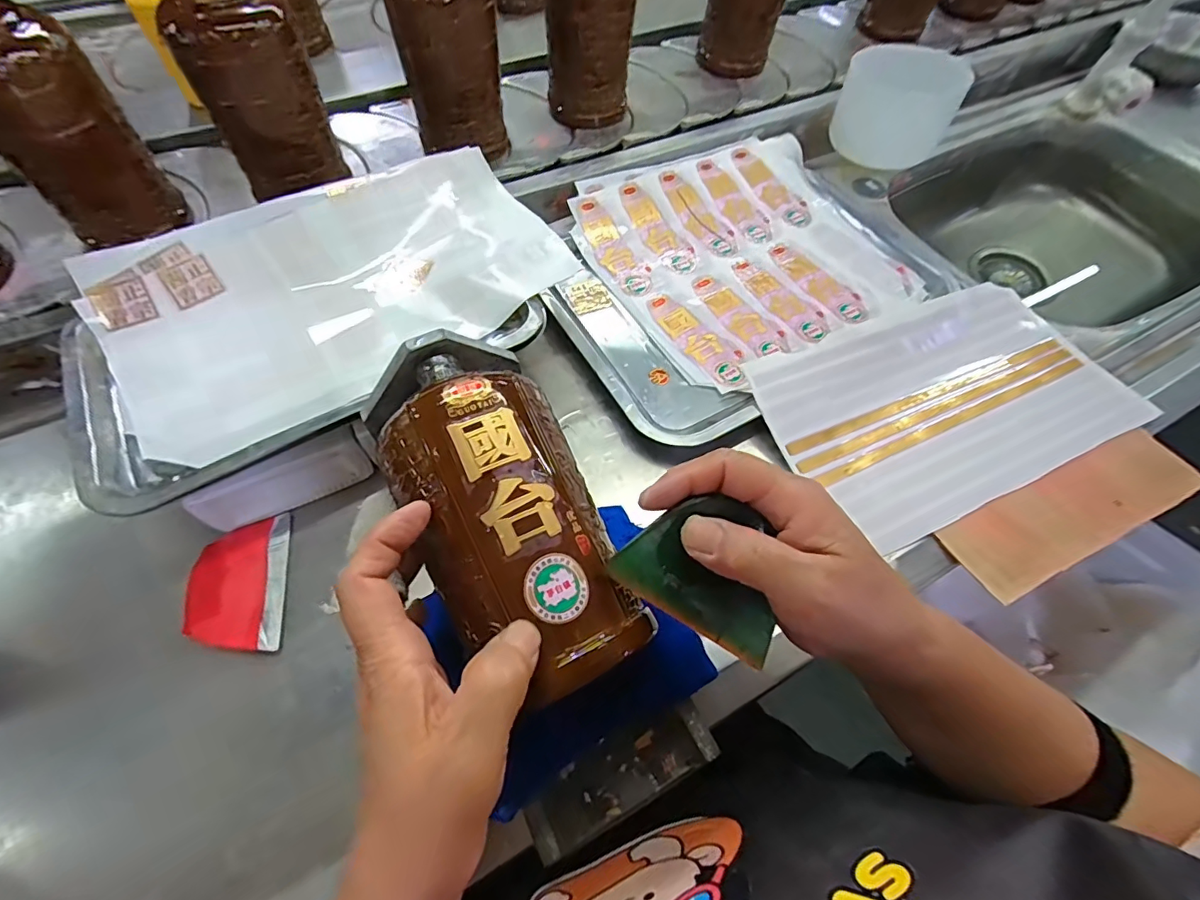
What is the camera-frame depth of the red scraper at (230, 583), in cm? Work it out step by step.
Opposite edges: (261, 520), (261, 653)
Actual size parallel to the image plane ≈ 8.6 cm
Size in pixels = 653 - 520 = 133 px
Focal length ≈ 510 px
Distance = focal length × actual size / size in pixels = 510 × 8.6 / 133 = 33.0 cm
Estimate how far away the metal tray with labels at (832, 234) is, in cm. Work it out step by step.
Opposite edges: (636, 428), (908, 250)
Actual size parallel to the image plane ≈ 32.0 cm
Size in pixels = √((908 - 636)² + (428 - 250)²) = 325 px
Distance = focal length × actual size / size in pixels = 510 × 32.0 / 325 = 50.2 cm
